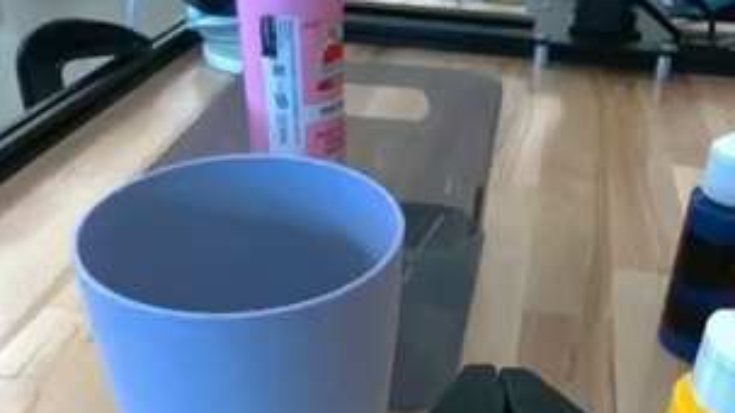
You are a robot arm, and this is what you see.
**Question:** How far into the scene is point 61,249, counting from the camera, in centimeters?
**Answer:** Around 43.1 cm.

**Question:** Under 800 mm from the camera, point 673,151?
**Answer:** Yes.

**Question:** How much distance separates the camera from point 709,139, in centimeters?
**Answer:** Around 56.8 cm.

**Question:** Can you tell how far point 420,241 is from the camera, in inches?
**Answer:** Around 17.0 in.

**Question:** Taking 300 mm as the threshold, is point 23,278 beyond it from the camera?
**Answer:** Yes.

